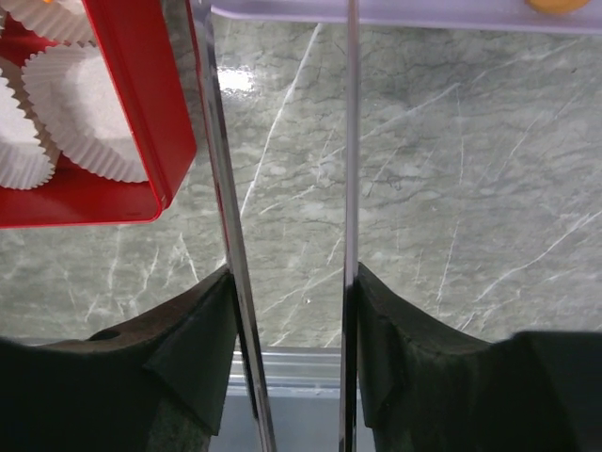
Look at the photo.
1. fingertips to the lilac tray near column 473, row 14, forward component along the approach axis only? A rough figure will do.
That'd be 11 centimetres.
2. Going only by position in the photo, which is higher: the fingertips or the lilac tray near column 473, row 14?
In the photo, the lilac tray near column 473, row 14 appears higher than the fingertips.
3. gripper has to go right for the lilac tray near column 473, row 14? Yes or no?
Yes
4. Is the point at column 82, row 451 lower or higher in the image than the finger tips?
The point at column 82, row 451 is lower in the image.
